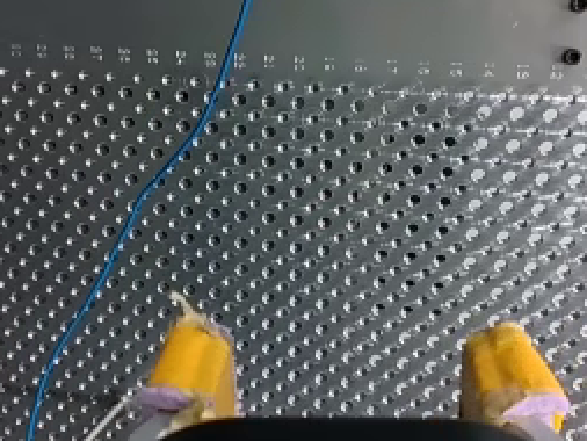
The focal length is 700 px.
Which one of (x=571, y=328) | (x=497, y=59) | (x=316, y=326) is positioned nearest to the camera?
(x=497, y=59)

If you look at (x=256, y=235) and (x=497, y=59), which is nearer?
(x=497, y=59)

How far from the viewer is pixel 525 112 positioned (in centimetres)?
42.6

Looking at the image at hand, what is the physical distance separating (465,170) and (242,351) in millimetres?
211

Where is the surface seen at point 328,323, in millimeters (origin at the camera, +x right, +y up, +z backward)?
(25, -74, -497)

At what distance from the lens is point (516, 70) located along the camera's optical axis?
0.421m

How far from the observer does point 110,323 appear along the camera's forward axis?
54.0 centimetres

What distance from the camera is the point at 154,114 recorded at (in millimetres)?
486

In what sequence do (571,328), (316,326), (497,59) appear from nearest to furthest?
(497,59)
(571,328)
(316,326)

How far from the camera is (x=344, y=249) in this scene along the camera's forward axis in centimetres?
47.9

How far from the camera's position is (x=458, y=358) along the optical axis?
47.9cm

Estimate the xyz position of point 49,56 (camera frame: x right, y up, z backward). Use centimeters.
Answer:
(-16.5, 11.1, -49.3)

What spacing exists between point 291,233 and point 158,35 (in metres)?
0.157

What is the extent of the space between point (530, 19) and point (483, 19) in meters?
0.027

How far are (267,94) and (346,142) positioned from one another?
61mm

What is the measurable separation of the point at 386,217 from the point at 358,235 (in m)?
0.024

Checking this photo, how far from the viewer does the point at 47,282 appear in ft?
1.780

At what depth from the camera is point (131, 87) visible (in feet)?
1.590

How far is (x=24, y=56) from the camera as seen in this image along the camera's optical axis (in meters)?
0.498

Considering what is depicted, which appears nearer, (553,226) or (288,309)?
(553,226)

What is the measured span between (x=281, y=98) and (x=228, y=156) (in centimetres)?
5.5

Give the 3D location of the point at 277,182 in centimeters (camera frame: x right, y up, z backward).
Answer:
(-1.1, 2.6, -47.8)

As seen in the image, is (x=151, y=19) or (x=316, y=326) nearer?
(x=151, y=19)
